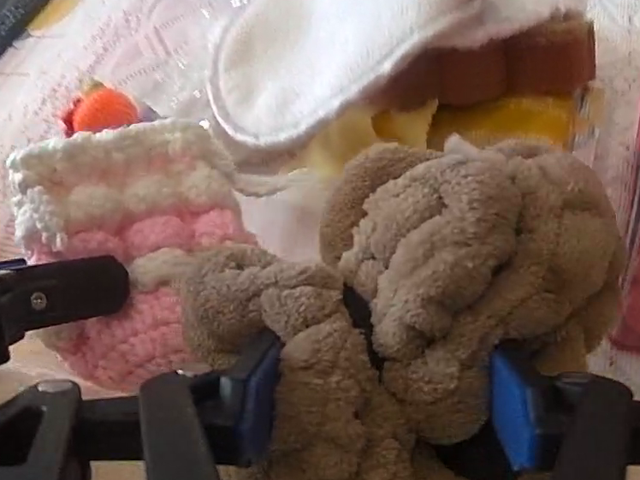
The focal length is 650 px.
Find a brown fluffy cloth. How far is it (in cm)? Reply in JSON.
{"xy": [471, 252], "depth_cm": 12.5}
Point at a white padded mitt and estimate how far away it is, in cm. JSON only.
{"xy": [334, 28], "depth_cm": 27.3}
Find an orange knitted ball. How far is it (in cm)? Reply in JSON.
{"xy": [105, 109], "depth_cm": 34.4}
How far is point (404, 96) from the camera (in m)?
0.273
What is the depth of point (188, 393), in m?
0.088
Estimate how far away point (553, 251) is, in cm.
13.0
